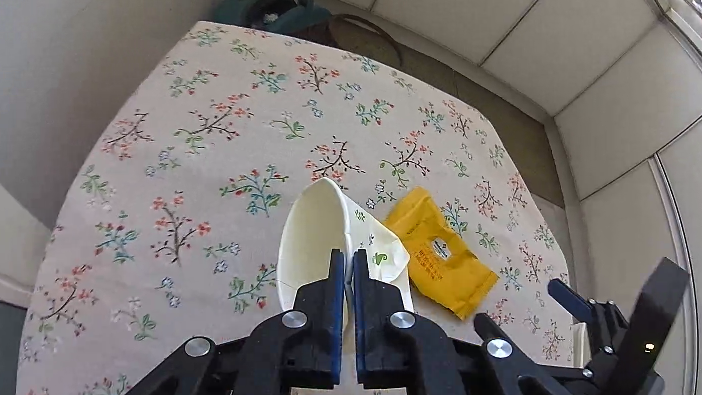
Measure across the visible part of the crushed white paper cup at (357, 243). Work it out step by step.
Actual span ≈ 6.7 cm
Edge pixels: (280, 243), (402, 244)
Span in pixels = √((402 − 280)² + (244 − 243)²) = 122 px
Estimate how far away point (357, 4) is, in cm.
81.3
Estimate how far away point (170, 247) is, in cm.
21.0
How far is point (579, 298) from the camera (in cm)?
20.7
